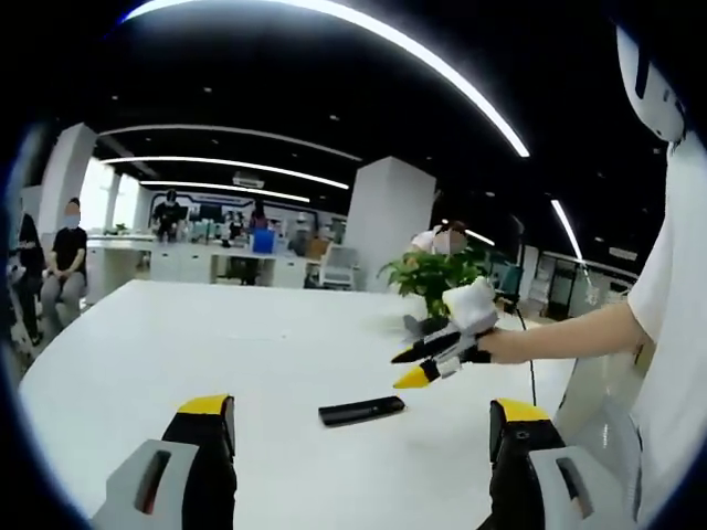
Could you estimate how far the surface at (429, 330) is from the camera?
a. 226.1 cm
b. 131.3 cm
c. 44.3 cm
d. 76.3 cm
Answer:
d
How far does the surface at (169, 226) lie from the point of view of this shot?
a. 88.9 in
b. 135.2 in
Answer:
a
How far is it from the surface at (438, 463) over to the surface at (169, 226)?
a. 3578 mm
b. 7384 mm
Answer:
a
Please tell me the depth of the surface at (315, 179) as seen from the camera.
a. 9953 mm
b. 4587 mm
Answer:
b
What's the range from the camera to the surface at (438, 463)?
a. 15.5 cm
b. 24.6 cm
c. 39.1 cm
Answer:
b
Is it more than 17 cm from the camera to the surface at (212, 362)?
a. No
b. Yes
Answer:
b
